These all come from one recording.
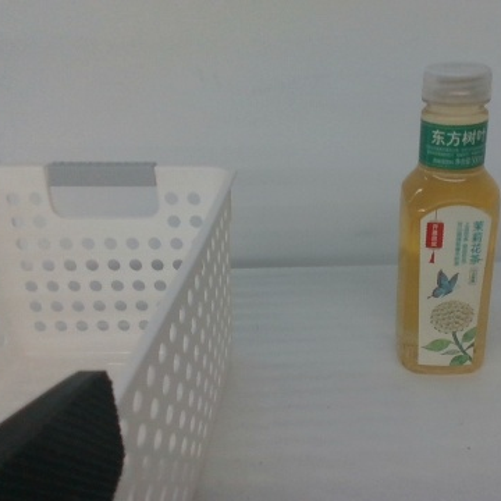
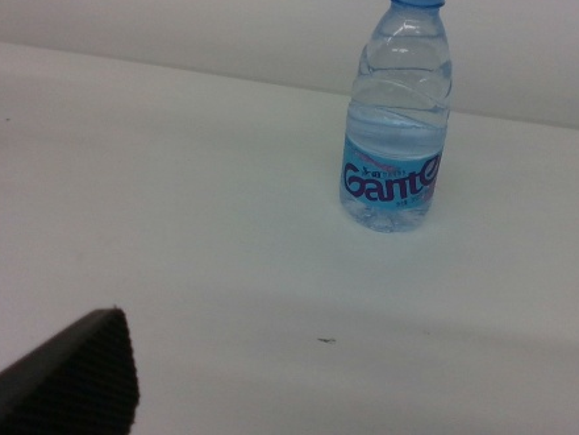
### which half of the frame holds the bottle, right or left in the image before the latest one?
right

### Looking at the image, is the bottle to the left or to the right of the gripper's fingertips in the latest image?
right

